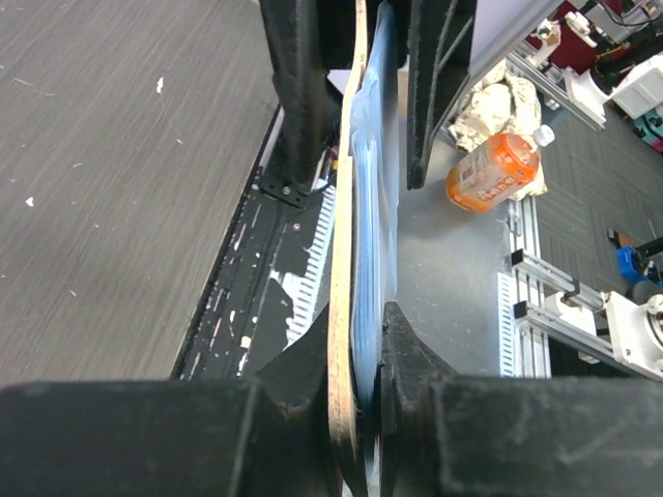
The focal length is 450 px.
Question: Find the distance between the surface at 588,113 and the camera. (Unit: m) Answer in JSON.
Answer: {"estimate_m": 1.291}

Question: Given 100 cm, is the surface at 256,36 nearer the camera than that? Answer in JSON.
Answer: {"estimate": true}

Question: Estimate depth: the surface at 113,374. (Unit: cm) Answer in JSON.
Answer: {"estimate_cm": 44.6}

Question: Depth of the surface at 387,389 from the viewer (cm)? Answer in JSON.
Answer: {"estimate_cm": 8.3}

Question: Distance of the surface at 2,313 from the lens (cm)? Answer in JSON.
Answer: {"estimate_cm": 42.4}

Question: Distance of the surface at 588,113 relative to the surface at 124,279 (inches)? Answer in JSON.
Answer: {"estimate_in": 53.2}

